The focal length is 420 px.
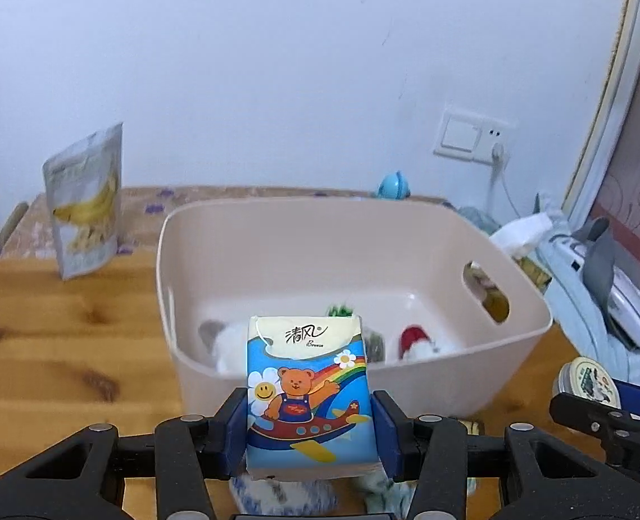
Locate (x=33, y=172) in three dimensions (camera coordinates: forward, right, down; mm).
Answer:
(556, -462, -155)

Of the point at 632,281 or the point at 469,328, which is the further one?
the point at 632,281

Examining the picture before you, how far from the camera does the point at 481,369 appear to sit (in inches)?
10.88

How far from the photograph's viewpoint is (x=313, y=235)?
412 mm

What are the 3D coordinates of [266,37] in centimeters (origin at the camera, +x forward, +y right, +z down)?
(55.2, -7.6, -32.9)

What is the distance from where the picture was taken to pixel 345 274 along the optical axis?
0.447 m

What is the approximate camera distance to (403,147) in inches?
27.86

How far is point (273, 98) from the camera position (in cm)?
60.9

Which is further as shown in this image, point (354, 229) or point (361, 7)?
point (361, 7)

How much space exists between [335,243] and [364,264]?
0.045m

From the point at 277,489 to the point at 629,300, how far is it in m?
0.639

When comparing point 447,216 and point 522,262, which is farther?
point 522,262

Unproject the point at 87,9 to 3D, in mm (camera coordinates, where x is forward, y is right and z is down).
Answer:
(451, -324, -368)

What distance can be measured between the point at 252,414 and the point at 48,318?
347mm

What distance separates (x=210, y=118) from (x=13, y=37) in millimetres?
353

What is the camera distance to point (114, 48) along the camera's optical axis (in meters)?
0.498

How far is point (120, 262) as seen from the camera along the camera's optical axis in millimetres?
461

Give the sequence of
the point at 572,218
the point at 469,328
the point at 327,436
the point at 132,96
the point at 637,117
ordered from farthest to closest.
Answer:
the point at 572,218, the point at 637,117, the point at 132,96, the point at 469,328, the point at 327,436

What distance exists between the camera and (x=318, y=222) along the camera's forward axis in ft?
1.335

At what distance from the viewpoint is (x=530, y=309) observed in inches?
12.92

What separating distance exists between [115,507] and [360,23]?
0.662 m

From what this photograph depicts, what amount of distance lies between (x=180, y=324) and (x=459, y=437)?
285 mm

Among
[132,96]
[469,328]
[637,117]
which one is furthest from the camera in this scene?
[637,117]
